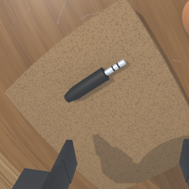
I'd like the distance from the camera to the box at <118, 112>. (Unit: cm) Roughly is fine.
About 12 cm

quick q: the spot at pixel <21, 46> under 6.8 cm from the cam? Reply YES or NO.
NO

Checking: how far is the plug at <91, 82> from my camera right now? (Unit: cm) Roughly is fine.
About 10 cm

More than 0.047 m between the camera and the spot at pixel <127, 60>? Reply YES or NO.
YES

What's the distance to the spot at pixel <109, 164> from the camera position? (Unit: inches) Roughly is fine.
About 6 in

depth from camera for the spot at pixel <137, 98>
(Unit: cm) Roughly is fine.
About 11 cm

